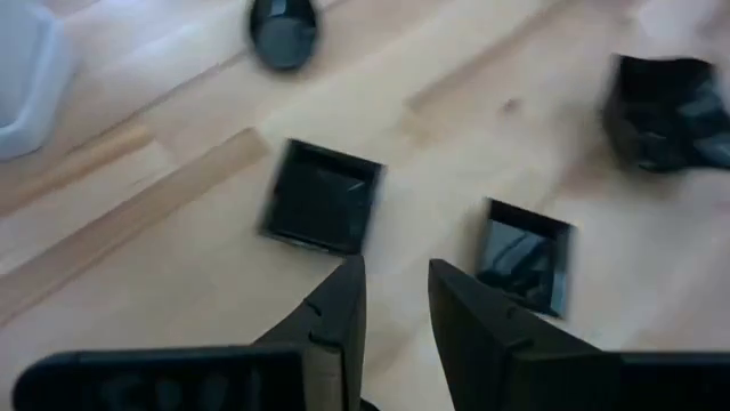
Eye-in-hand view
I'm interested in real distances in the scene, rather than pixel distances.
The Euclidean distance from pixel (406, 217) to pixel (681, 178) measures 216mm.
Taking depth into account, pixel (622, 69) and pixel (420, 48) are 138mm apart.
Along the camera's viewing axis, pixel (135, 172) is 223mm out.
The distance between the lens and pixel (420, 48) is 272mm.
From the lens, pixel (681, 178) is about 275mm away.
